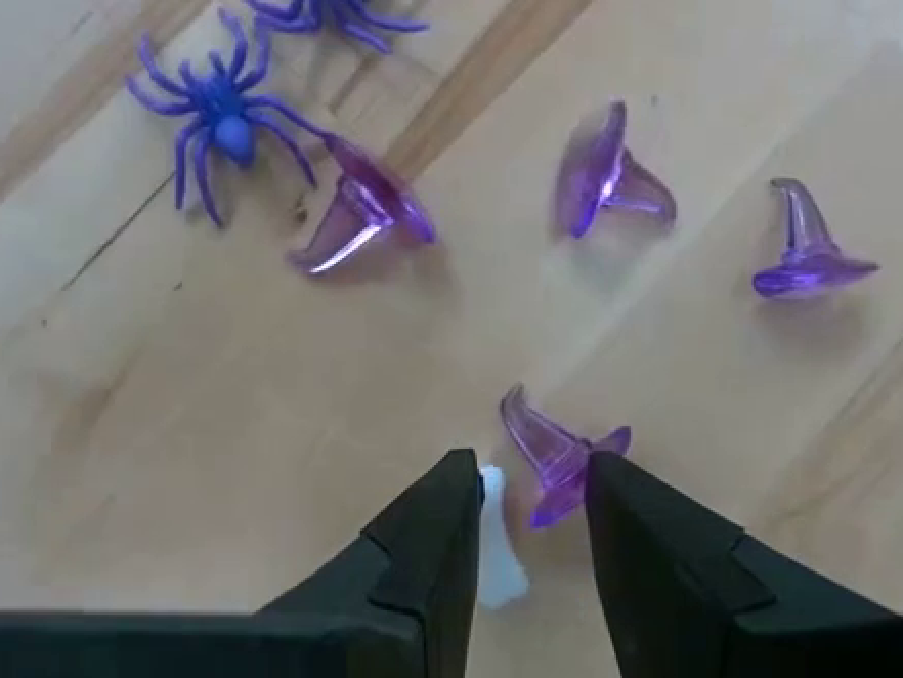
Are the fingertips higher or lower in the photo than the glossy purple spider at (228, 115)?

In the photo, the fingertips appear lower than the glossy purple spider at (228, 115).

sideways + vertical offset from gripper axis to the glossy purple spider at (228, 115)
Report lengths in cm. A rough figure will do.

The in-plane displacement from the gripper axis to the glossy purple spider at (228, 115) amounts to 5 cm to the left and 6 cm up.

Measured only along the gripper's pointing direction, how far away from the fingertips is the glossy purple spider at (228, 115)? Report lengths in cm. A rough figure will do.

About 2 cm, forward only.

